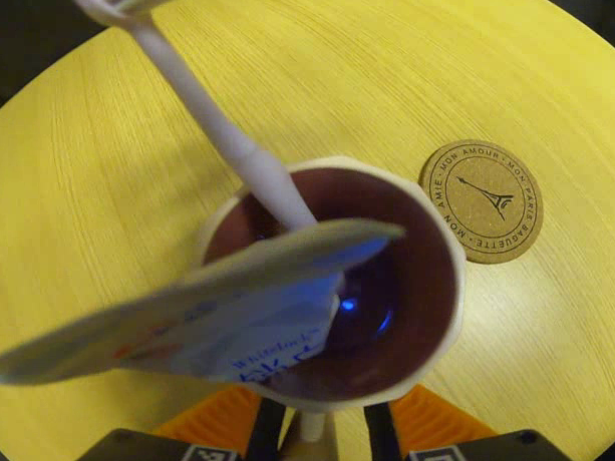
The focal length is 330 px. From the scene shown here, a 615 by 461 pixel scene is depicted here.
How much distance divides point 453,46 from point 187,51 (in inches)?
9.91

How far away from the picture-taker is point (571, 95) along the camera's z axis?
0.22 m

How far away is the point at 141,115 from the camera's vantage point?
0.23 metres

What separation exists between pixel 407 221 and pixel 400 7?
31.0 centimetres

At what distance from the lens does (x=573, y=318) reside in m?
0.17

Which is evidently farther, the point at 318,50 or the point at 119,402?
the point at 318,50

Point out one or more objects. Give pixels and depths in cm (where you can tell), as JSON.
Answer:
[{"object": "desktop", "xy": [339, 62], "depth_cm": 23.1}, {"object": "cork coaster", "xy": [482, 187], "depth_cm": 19.7}, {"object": "cup", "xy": [433, 332]}]

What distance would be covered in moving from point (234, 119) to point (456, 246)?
0.628ft

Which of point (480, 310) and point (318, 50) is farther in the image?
point (318, 50)

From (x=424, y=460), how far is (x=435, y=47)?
1.068 ft

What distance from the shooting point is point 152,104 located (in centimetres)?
22.9

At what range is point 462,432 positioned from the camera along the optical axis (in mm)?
74

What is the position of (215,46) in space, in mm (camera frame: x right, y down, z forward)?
(-88, -193, 244)

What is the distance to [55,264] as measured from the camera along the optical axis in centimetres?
20.0

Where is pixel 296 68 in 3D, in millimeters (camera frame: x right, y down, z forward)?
(-11, -149, 231)

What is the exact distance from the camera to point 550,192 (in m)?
0.20

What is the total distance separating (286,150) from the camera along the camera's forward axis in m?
0.21

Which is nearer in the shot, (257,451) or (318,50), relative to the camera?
(257,451)
